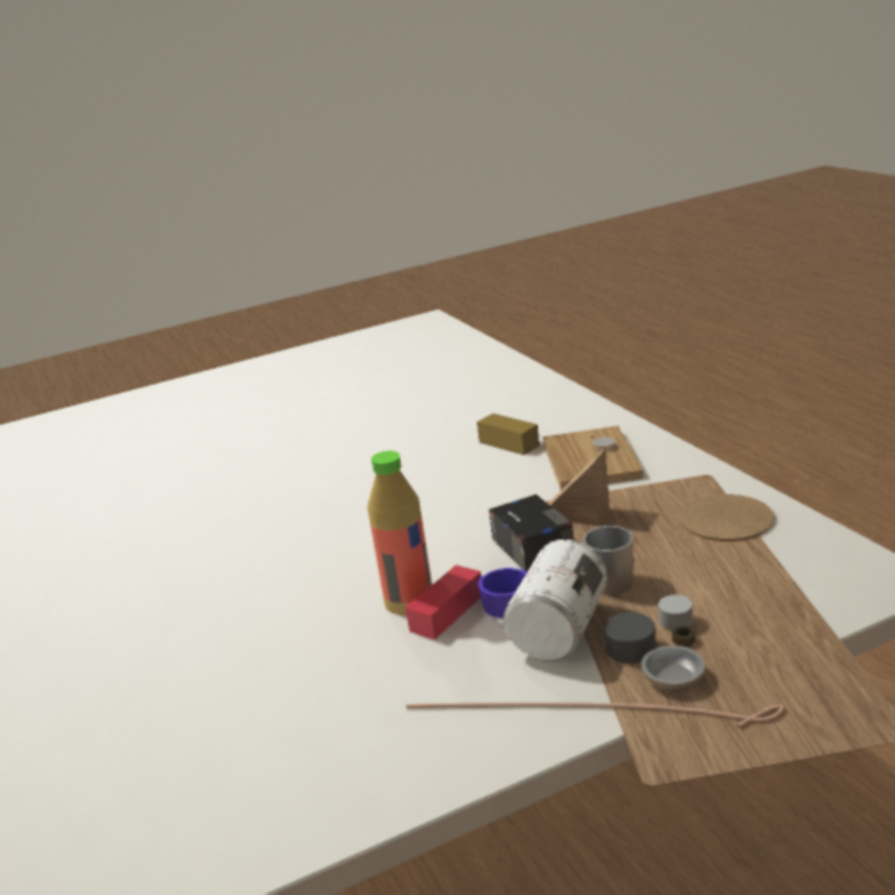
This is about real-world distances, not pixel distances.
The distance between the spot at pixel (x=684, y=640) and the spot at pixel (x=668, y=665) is 3.5cm.
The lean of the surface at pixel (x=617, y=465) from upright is 88°.
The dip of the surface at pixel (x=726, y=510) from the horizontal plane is 0°.
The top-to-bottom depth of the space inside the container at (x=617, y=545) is 4.6cm.
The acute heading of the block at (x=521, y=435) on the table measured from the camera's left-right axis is 44°.
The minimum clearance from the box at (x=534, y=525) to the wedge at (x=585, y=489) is 1.4cm.
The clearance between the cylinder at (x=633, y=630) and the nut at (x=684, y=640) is 1.6cm.
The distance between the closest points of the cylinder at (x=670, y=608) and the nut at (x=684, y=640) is 0.6cm.
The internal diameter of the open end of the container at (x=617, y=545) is 4.7cm.
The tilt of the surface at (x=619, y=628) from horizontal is 1°.
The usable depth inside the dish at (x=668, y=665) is 1.3cm.
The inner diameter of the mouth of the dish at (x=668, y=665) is 4.9cm.
